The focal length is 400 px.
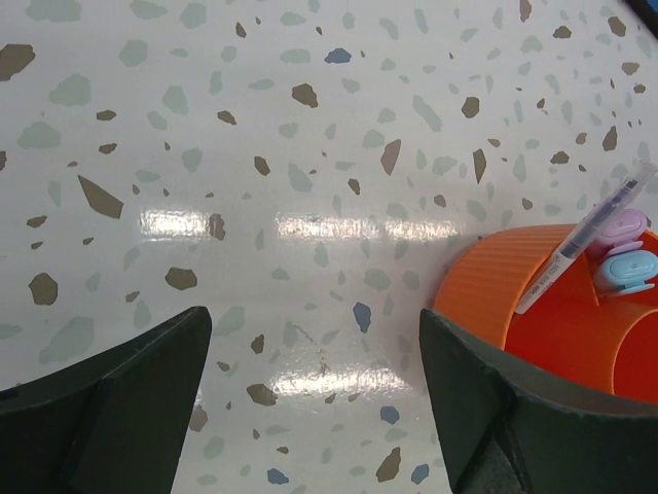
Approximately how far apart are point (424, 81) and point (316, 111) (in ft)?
0.289

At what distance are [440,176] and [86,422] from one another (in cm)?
27.3

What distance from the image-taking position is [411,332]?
0.290 meters

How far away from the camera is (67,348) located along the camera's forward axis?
23.1 centimetres

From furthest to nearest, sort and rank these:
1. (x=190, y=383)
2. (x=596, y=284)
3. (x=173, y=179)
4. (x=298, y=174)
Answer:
(x=298, y=174)
(x=173, y=179)
(x=596, y=284)
(x=190, y=383)

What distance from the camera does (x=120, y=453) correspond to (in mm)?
85

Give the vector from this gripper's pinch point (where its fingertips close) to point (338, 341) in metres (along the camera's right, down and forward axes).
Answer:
(0.010, 0.038, 0.127)

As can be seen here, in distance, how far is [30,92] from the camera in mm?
230

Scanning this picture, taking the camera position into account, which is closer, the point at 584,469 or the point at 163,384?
the point at 584,469

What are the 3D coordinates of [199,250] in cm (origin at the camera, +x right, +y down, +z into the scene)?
(-8.6, 0.0, 25.3)

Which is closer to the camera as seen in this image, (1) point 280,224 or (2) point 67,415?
(2) point 67,415

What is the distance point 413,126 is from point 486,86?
0.074 m

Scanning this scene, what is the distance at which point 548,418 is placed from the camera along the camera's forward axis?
0.204 ft

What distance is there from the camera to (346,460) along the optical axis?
27.4 centimetres

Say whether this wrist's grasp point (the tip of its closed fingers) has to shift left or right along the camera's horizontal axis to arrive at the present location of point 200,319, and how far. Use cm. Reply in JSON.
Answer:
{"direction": "left", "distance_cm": 3.8}

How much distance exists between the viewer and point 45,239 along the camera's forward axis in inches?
9.06

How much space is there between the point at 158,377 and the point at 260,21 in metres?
0.248

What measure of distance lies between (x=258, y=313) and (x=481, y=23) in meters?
0.280

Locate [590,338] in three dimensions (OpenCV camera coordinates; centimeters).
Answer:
(13.0, 4.5, 20.2)

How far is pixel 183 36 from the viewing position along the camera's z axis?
253mm

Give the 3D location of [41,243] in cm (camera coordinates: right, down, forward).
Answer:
(-17.0, -0.4, 22.9)

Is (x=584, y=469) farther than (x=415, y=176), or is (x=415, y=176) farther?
(x=415, y=176)

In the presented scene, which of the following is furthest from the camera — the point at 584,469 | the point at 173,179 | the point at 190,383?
the point at 173,179

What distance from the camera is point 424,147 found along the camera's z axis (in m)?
0.297

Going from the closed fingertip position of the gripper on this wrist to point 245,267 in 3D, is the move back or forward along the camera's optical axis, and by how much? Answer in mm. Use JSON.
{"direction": "forward", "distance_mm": 112}

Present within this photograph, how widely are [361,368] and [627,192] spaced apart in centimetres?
18.7

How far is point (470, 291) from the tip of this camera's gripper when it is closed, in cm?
12.2
